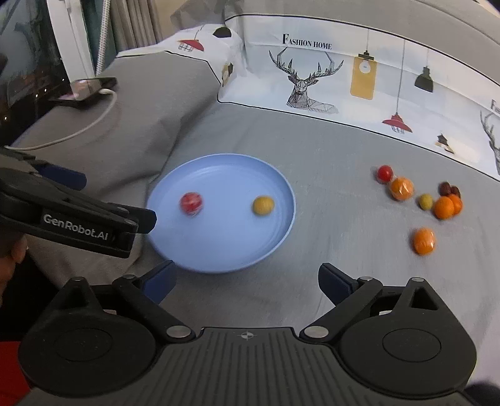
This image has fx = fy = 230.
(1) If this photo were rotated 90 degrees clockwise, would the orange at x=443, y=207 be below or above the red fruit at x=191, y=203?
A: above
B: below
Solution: B: below
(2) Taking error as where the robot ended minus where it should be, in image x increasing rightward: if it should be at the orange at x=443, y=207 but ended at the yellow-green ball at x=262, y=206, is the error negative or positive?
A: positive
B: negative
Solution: B: negative
